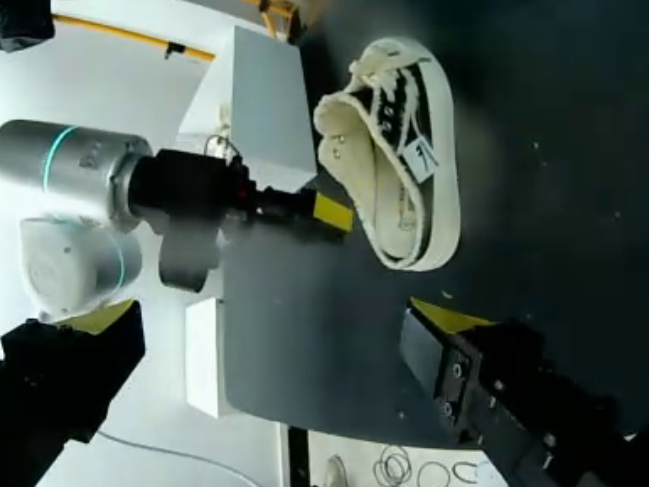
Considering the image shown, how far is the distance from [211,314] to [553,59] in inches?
49.88

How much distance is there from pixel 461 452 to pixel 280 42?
1.307 metres

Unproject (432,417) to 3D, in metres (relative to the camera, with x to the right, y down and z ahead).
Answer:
(0.110, 0.174, 0.311)

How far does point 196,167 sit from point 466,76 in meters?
0.275

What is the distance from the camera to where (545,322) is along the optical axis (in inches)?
9.35

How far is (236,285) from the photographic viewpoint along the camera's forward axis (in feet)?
2.404

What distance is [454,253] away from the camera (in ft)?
1.050

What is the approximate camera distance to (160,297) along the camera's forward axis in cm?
153.7

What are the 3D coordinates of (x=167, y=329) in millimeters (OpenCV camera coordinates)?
(-713, 426, 1524)

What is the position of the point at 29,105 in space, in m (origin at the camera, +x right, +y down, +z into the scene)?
(-1.514, -0.658, 1.262)

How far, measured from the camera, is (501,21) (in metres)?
0.268

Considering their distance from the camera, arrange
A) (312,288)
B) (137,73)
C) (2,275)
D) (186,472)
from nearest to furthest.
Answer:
1. (312,288)
2. (2,275)
3. (186,472)
4. (137,73)

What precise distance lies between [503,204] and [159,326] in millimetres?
1579

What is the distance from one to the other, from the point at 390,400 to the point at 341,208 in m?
0.219

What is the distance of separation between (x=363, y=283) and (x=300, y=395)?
0.208 m

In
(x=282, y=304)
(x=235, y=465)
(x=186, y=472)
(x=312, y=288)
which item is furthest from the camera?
(x=235, y=465)

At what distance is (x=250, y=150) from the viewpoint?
46.2 centimetres

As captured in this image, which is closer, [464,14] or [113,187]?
[113,187]

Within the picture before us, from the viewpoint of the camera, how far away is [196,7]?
1.775 m

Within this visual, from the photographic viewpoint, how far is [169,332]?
1.523m

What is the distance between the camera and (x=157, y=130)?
1682 mm

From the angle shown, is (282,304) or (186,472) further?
(186,472)

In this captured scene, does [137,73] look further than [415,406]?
Yes
